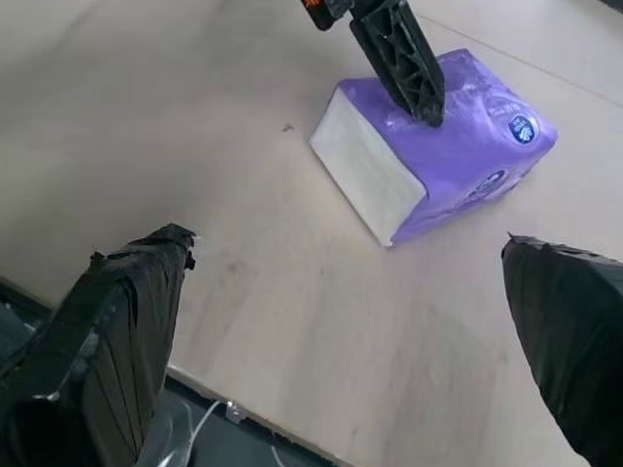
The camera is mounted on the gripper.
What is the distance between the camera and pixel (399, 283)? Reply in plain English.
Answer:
The camera sees pixel (399, 283) at a depth of 24.0 centimeters.
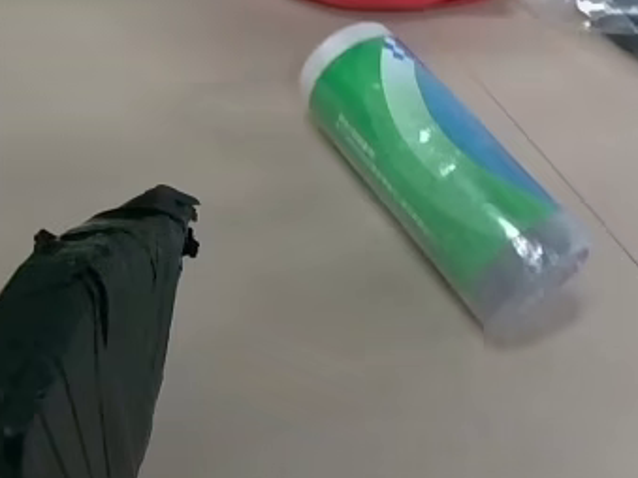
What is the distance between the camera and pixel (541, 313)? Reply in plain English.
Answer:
The camera sees pixel (541, 313) at a depth of 28.8 centimeters.
